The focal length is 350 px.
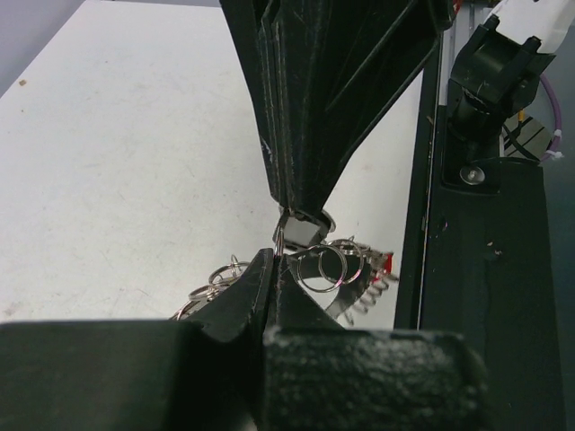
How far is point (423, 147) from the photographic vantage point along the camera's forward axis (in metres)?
0.490

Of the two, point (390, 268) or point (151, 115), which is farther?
point (151, 115)

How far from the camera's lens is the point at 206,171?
1.638ft

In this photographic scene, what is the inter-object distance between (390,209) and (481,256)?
0.382ft

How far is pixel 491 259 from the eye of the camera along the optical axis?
40.3 cm

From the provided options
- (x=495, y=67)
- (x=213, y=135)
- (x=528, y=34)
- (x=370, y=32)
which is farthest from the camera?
(x=213, y=135)

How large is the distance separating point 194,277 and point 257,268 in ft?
1.068

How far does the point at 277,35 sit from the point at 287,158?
0.123 ft

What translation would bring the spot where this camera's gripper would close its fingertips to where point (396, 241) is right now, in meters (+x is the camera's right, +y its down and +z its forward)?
(0.139, 0.009, 0.276)

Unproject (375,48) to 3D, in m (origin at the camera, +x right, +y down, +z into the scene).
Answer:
(0.029, -0.054, 0.111)

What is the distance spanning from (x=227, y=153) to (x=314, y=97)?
0.419 metres

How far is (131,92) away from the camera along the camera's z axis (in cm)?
59.3

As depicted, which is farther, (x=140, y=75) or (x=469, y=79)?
(x=140, y=75)

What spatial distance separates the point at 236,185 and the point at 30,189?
0.309 m

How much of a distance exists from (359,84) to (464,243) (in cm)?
35.9

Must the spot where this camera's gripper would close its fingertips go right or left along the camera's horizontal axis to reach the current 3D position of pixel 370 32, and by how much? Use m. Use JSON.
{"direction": "right", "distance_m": 0.031}

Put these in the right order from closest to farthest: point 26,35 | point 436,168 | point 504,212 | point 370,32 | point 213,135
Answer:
point 370,32, point 504,212, point 436,168, point 213,135, point 26,35

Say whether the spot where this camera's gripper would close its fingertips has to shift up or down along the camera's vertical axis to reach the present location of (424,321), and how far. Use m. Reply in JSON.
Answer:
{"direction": "down", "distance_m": 0.092}

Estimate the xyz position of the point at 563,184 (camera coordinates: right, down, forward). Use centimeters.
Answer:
(35.2, -4.4, 44.1)

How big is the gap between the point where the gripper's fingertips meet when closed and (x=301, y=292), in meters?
0.051

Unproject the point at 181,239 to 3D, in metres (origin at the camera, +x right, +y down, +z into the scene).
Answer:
(-0.132, 0.025, 0.451)

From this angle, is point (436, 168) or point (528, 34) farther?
point (436, 168)

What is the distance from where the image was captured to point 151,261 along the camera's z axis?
43.9cm

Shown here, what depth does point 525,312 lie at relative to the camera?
0.373 m

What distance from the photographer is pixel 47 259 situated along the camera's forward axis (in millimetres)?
453

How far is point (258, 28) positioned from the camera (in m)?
0.106

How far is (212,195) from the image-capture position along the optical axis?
479 millimetres
